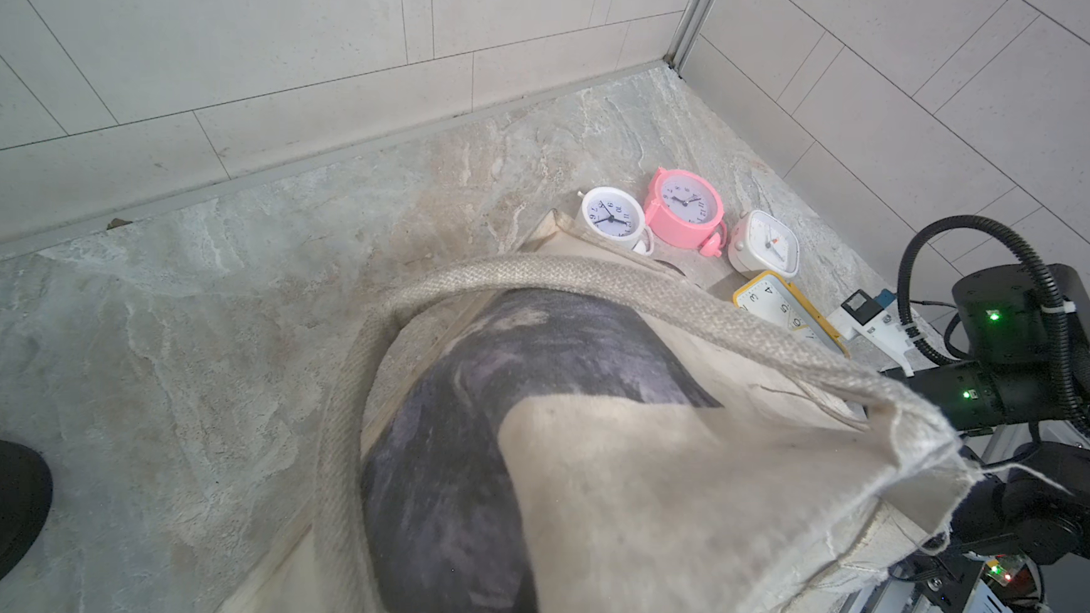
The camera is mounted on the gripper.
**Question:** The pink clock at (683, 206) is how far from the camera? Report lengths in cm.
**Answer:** around 59.0 centimetres

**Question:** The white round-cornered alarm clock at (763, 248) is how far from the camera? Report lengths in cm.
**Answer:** around 57.7 centimetres

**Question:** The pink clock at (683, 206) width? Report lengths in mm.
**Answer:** around 110 millimetres

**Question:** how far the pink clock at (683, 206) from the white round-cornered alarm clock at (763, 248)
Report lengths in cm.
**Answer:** around 12.1 centimetres

